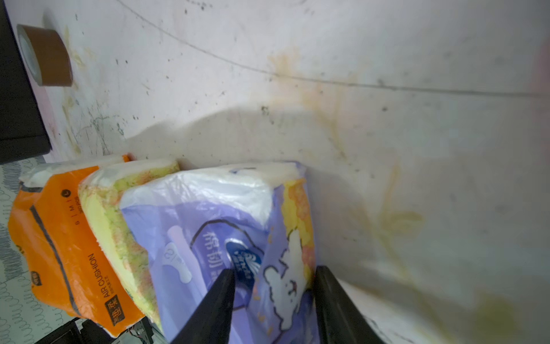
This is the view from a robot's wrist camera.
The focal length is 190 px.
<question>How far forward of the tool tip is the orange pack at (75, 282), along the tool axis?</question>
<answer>39 millimeters</answer>
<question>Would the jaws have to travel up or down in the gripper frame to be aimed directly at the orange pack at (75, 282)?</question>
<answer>down</answer>
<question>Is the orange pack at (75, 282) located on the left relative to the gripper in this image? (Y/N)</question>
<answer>Y</answer>
